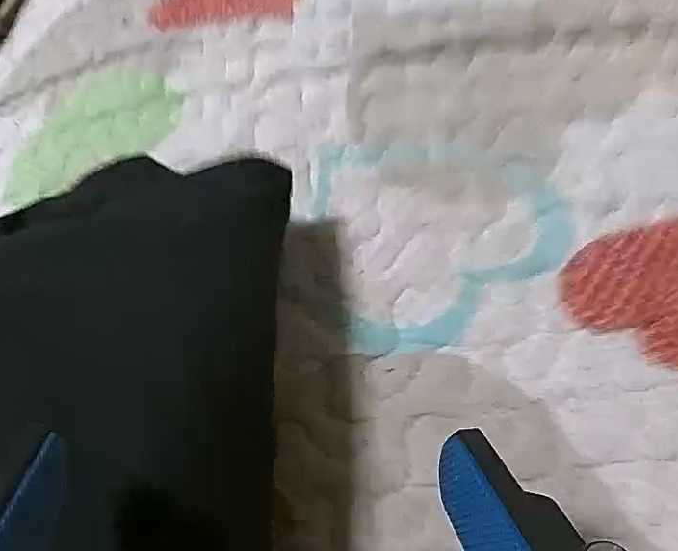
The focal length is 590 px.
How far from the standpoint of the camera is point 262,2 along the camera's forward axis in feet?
0.953

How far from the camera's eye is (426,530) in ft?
0.546

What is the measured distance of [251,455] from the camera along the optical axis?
15.4 cm

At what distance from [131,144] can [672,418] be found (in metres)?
0.251

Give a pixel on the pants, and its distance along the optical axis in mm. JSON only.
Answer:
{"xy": [117, 363], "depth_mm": 155}

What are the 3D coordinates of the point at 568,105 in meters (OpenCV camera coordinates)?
(0.097, -0.069, 0.226)

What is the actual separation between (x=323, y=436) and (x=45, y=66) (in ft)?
0.923

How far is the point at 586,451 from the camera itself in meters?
0.168

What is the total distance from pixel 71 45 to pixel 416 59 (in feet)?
0.695

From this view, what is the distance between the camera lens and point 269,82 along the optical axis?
0.264 meters

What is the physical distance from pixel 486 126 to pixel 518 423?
118 mm

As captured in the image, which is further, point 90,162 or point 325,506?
point 90,162

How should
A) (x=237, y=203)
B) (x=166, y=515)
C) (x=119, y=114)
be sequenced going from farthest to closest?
(x=119, y=114) > (x=237, y=203) > (x=166, y=515)

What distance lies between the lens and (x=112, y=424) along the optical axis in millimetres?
147

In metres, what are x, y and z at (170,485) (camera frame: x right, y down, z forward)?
(-0.042, 0.054, 0.141)

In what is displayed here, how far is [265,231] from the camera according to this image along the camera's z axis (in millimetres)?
184

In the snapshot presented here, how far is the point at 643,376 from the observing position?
175 mm

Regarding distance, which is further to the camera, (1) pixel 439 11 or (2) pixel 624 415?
(1) pixel 439 11
